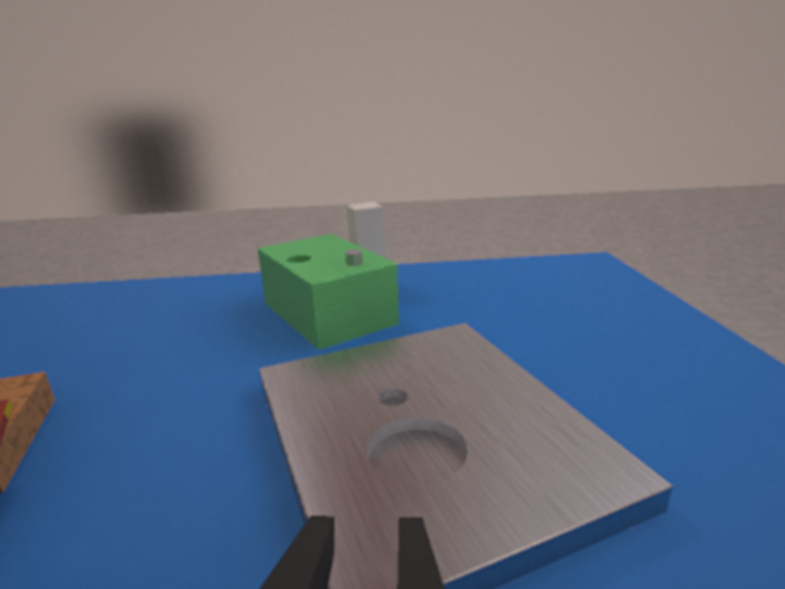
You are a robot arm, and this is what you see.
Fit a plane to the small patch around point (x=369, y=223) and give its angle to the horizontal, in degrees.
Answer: 90°.
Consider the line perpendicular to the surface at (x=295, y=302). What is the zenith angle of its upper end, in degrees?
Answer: 90°.
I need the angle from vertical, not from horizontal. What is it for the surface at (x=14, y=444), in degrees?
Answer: 0°.
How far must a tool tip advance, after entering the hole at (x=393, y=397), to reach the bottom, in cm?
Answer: 0.5cm.
